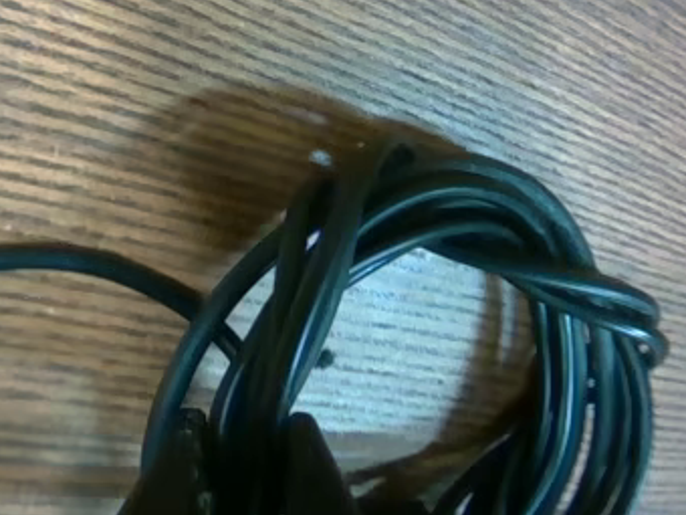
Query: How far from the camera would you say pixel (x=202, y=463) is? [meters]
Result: 0.083
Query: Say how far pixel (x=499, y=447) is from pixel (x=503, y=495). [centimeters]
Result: 1.0
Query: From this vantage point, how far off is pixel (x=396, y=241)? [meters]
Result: 0.102
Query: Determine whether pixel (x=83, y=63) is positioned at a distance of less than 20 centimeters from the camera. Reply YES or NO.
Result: YES
